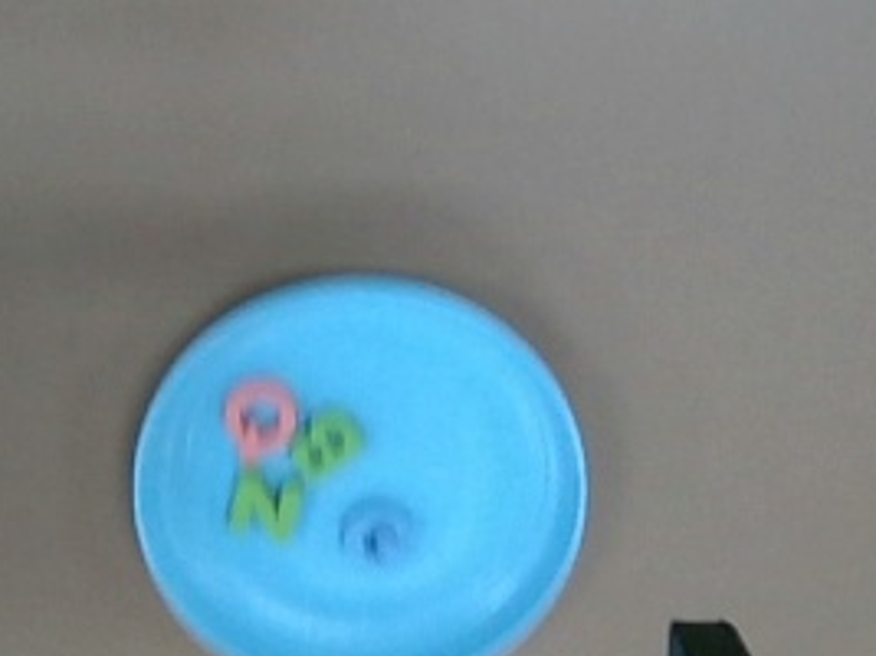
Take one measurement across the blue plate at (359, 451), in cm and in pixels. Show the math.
Real size ≈ 19.8 cm
Edges: (136, 488), (585, 488)
Size in pixels = 585 - 136 = 449 px
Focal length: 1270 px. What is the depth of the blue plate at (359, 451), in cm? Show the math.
Depth = focal length * real size / size in pixels = 1270 * 19.8 / 449 = 56.0 cm
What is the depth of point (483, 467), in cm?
57.1
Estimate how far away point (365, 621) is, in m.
0.587
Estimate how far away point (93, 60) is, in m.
0.539
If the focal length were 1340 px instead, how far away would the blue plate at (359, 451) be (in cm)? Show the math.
Depth = focal length * real size / size in pixels = 1340 * 19.8 / 449 = 59.1 cm
